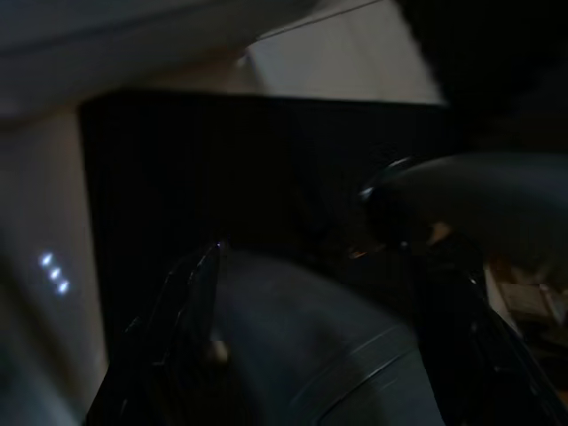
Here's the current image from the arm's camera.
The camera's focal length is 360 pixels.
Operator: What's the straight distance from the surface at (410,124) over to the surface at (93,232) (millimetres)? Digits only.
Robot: 746
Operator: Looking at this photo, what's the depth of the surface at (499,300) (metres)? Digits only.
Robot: 0.995
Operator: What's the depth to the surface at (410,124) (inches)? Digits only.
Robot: 35.1
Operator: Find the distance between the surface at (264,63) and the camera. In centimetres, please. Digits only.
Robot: 72.5
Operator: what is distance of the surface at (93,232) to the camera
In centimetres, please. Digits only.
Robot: 51.8
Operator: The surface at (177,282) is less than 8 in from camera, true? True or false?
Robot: True.
